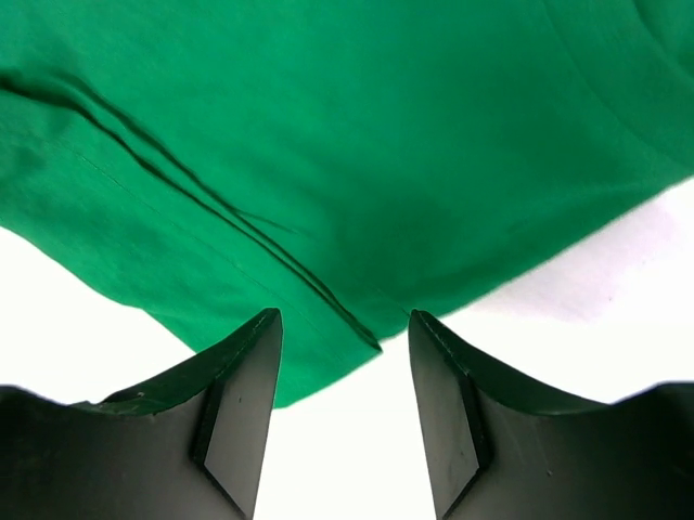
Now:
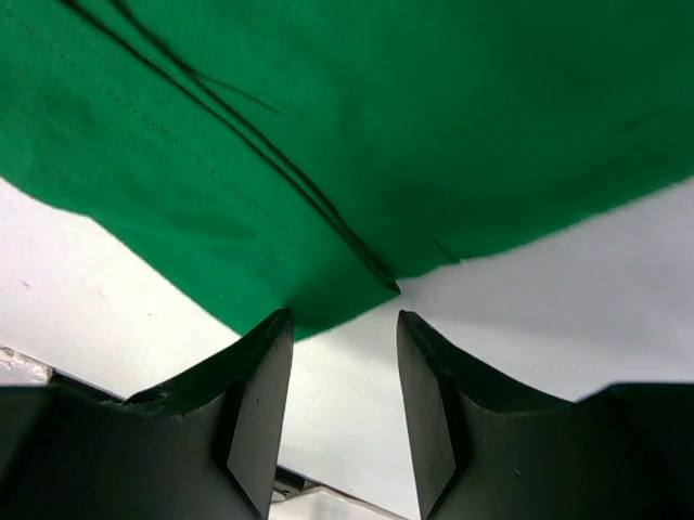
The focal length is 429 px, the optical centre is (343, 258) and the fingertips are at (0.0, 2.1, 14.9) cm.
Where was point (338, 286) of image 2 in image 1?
[335, 350]
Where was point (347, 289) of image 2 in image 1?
[341, 352]
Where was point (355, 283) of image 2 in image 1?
[346, 344]
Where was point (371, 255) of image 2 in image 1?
[359, 324]
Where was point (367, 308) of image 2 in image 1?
[356, 365]
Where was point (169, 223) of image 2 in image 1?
[207, 311]
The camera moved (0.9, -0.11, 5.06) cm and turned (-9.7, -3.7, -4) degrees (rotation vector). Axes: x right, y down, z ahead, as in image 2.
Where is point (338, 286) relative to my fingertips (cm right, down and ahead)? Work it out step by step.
Match in image 1: (335, 350)
Lens distortion: small
Corrected for the turn = (335, 350) rotated by (9.7, 3.7, 4) degrees = (359, 276)
Disparity in x = 359 - 338 = 21 px
Pixels from centre = 359 - 343 = 16 px
Depth = (focal length * move right - pixels from centre * move ahead) / disparity = (429 * 0.9 - 16 * 5.06) / 21 = (386.1 - 80.96) / 21 = 305.14 / 21 = 14.5 cm
Right of the camera = (x - centre x) * depth / focal length = (338 - 343) * 14.5 / 429 = -0.2 cm
Down from the camera = (y - centre y) * depth / focal length = (286 - 258) * 14.5 / 429 = 0.9 cm
From the fingertips = (right, down, depth) - fingertips = (-0.2, 0.9, 14.5) - (0.0, 2.1, 14.9) = (-0.2, -1.2, -0.4) cm
Between the fingers? maybe
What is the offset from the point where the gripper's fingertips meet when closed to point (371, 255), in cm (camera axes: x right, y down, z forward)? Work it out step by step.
Match in image 1: (359, 324)
Lens distortion: small
Corrected for the turn = (359, 324) rotated by (9.7, 3.7, 4) degrees = (384, 253)
Disparity in x = 384 - 371 = 13 px
Pixels from centre = 384 - 343 = 41 px
Depth = (focal length * move right - pixels from centre * move ahead) / disparity = (429 * 0.9 - 41 * 5.06) / 13 = (386.1 - 207.46) / 13 = 178.64 / 13 = 13.7 cm
Right of the camera = (x - centre x) * depth / focal length = (371 - 343) * 13.7 / 429 = 0.9 cm
Down from the camera = (y - centre y) * depth / focal length = (255 - 258) * 13.7 / 429 = -0.1 cm
From the fingertips = (right, down, depth) - fingertips = (0.9, -0.1, 13.7) - (0.0, 2.1, 14.9) = (0.9, -2.2, -1.2) cm
Between the fingers? no
